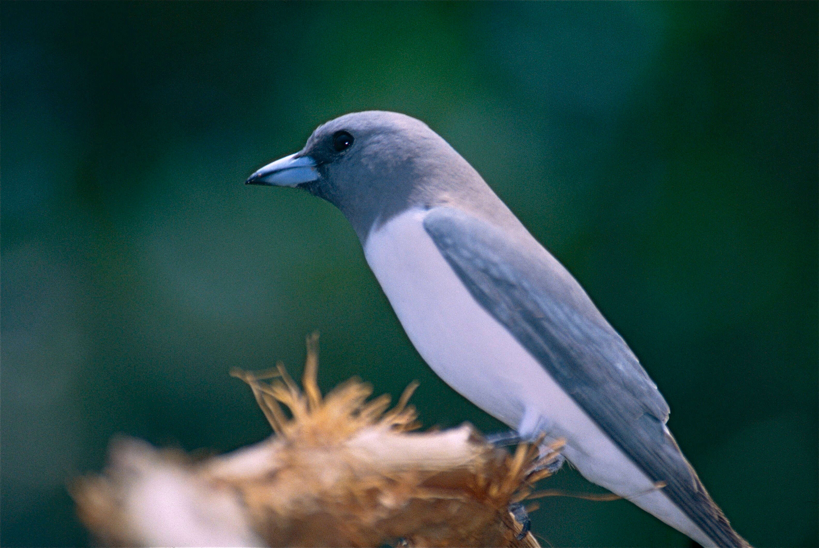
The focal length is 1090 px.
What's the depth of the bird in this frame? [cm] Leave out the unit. 29.0
